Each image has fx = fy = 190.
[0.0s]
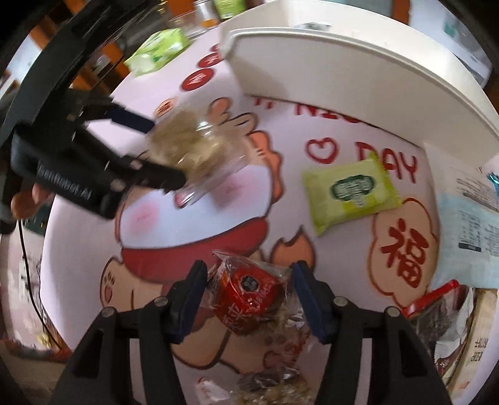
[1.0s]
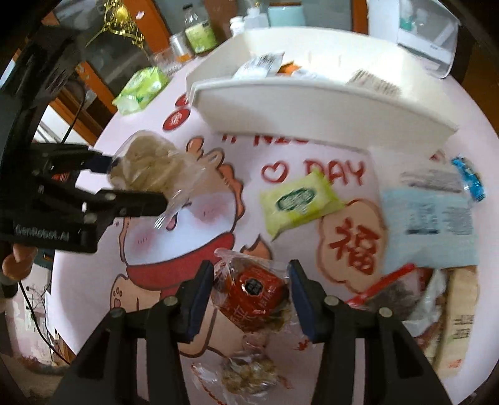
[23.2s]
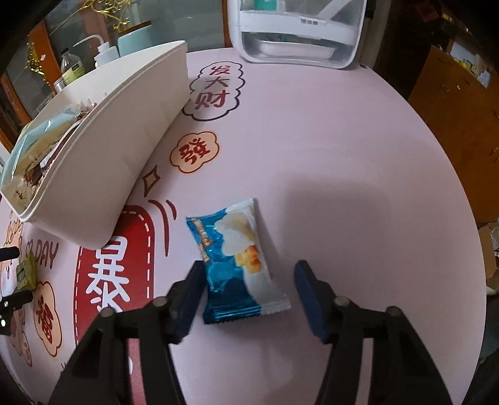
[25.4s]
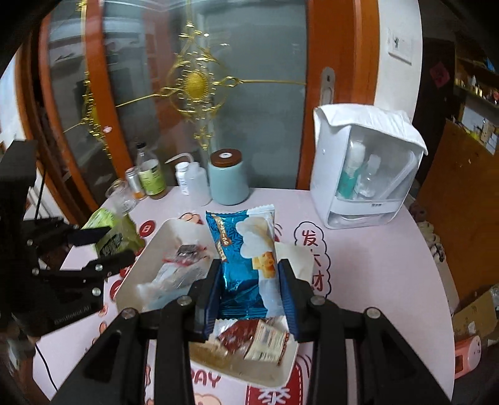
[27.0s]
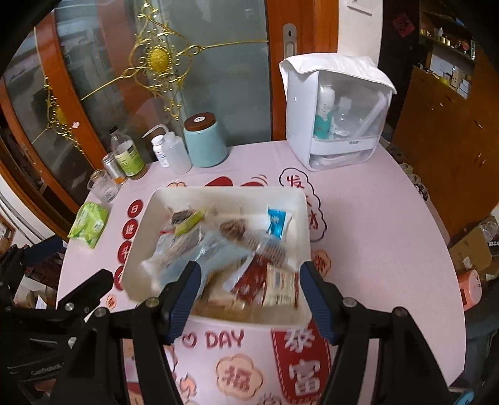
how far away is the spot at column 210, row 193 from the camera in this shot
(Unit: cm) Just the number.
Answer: 37.3
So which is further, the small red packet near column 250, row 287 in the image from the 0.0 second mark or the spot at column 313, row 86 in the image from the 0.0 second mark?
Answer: spot at column 313, row 86 in the image from the 0.0 second mark
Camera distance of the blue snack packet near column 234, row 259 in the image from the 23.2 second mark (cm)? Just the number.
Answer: 10.6
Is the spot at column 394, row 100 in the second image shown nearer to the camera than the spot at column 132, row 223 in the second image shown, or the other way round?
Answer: spot at column 394, row 100 in the second image shown
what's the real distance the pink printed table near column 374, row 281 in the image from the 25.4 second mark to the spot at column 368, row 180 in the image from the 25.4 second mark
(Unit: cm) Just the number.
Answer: 22.8
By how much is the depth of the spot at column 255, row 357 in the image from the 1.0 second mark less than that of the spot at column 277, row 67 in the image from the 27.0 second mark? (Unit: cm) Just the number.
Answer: 28.5
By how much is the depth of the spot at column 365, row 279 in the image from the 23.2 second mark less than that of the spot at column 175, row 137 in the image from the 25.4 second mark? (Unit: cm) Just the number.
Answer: 41.4
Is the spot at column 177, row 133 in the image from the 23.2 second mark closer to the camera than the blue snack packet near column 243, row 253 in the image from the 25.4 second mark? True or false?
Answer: False.
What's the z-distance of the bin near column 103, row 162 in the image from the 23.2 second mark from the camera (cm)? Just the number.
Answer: 10.2
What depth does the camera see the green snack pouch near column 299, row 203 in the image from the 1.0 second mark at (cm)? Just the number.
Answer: 16.1
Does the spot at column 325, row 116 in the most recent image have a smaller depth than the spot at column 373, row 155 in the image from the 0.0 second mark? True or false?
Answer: False.
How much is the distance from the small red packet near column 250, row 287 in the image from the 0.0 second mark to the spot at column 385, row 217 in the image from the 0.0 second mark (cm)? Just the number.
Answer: 11.2
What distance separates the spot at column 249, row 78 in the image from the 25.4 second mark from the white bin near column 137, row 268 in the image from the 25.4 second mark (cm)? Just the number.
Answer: 50.5
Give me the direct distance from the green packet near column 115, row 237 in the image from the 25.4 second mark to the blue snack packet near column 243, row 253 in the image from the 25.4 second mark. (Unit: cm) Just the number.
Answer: 13.6
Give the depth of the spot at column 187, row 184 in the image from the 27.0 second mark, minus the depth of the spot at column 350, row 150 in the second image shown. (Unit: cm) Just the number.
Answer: 30.9
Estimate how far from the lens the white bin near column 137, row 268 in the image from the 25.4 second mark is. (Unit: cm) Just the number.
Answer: 30.8
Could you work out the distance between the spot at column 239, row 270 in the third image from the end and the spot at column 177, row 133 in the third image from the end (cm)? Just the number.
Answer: 16.2
